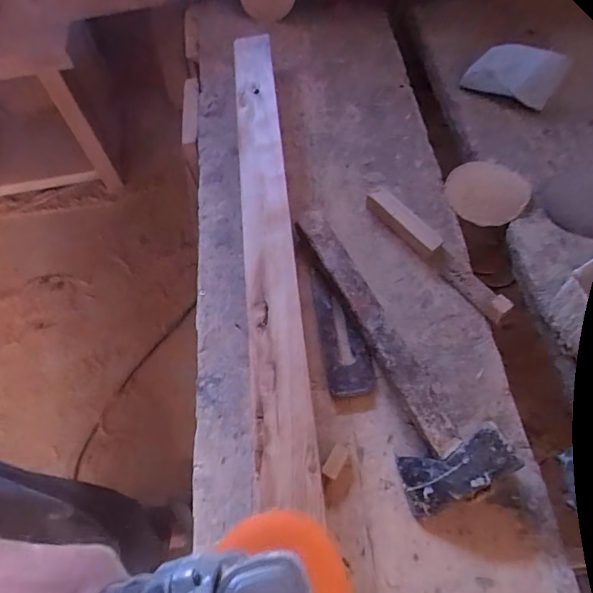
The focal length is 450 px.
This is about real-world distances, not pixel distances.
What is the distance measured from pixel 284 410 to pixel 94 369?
100.9cm

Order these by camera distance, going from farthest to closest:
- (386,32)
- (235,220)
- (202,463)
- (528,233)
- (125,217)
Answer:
(125,217) → (386,32) → (235,220) → (528,233) → (202,463)

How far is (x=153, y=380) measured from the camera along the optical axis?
1.173 m

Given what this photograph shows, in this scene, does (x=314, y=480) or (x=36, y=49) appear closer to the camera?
(x=314, y=480)

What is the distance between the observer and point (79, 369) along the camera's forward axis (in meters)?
1.232

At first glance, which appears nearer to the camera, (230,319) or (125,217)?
(230,319)

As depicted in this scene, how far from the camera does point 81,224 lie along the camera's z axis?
5.012ft

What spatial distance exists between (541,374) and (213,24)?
1029 mm

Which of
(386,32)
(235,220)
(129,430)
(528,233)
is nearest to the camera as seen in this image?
(528,233)

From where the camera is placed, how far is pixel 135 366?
1208 millimetres

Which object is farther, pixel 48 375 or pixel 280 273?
pixel 48 375

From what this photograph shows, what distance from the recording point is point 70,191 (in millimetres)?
1589

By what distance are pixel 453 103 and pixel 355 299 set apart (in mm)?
347

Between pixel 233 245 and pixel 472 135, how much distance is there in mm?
341

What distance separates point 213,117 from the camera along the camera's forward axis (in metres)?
0.681

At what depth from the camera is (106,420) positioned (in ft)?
3.775

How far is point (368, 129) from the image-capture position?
622mm

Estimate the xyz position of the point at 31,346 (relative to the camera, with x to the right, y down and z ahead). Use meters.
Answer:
(-0.741, 0.141, 1.273)

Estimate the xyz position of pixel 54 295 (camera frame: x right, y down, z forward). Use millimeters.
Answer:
(-720, -3, 1354)

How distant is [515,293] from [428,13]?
0.727m

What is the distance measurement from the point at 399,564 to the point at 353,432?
0.360 feet

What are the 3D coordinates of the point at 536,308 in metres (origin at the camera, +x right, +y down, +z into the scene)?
(0.254, 0.012, 0.481)

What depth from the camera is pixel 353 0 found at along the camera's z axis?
2.471 feet
